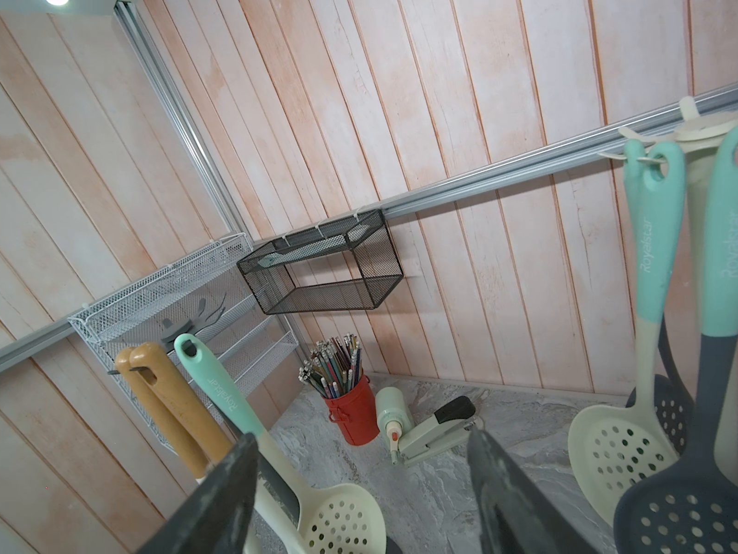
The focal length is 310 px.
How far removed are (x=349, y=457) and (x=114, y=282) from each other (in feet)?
1.944

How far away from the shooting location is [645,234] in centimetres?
18.6

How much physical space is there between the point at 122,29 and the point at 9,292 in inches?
23.06

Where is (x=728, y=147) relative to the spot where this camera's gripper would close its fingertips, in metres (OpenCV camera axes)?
(0.171, -0.106, 0.051)

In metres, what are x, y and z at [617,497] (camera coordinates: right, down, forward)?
(0.237, 0.195, 0.297)

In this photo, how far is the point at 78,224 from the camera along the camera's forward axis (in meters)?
0.614

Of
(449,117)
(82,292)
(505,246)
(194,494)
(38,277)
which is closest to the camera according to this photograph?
(194,494)

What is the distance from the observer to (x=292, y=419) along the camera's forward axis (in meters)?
0.791

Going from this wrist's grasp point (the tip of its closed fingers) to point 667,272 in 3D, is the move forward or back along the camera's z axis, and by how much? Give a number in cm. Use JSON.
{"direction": "forward", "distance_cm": 9.5}

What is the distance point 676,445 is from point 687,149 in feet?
0.743

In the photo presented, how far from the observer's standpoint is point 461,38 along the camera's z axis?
424 millimetres

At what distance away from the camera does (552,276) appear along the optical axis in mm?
496

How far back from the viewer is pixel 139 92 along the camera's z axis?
71.6 cm

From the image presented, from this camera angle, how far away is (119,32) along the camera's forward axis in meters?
0.698

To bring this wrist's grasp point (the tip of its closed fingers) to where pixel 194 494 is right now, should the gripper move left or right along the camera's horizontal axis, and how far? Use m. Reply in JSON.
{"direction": "left", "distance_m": 0.039}

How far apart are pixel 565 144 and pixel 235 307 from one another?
2.325ft

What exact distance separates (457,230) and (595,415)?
1.059ft

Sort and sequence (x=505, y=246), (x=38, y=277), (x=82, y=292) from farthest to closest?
(x=82, y=292)
(x=38, y=277)
(x=505, y=246)

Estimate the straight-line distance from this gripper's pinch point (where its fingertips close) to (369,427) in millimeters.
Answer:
563

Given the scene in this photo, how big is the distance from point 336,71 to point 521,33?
0.297 m

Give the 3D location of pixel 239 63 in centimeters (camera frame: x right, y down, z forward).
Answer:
(-27.0, -41.4, 63.5)

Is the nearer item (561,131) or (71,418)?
(561,131)

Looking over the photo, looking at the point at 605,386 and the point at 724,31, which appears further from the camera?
the point at 605,386

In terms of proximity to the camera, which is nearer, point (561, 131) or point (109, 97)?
point (561, 131)

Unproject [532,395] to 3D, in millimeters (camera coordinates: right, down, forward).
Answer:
(295, 198, 560)

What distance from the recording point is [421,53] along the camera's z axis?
1.503 ft

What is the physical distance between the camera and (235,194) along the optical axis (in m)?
0.823
